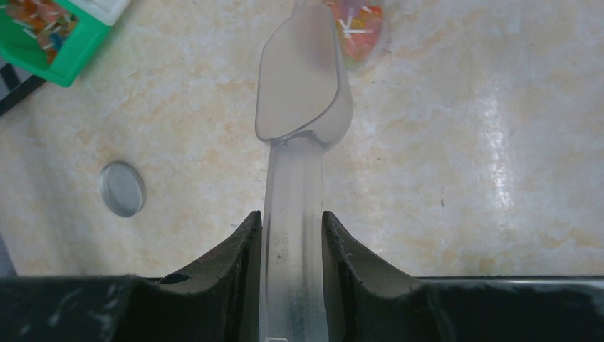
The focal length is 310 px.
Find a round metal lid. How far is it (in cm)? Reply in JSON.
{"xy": [120, 181], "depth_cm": 46.9}
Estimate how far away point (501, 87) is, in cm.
28.3
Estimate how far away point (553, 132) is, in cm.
27.7
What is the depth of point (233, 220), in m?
0.419
